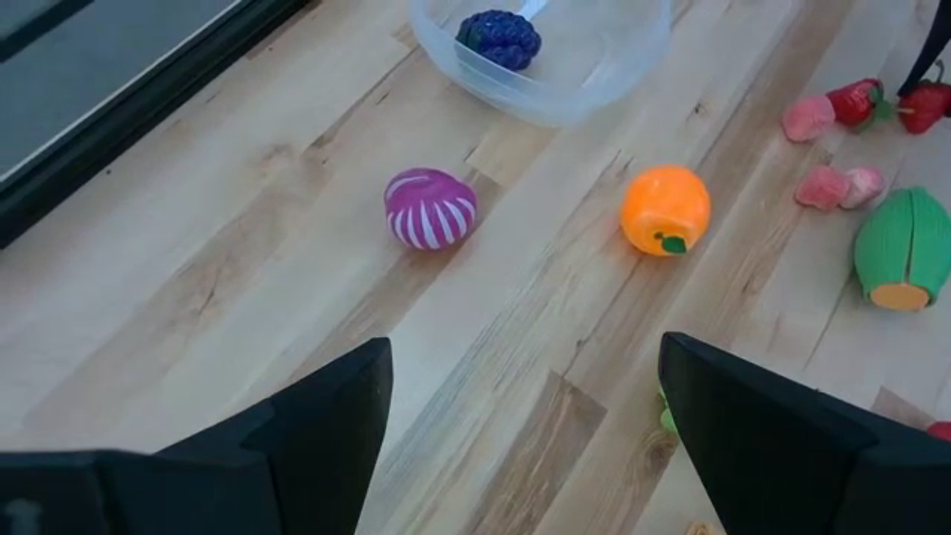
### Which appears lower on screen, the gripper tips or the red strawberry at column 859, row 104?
the gripper tips

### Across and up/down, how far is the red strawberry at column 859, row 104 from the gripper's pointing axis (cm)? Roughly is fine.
right: 26 centimeters, up: 5 centimeters

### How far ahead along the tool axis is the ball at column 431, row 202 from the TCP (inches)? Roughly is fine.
7 inches

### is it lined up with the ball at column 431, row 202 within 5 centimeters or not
yes

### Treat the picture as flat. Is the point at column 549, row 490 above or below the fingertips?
below

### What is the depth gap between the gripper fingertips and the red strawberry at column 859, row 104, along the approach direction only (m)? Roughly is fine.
0.27 meters

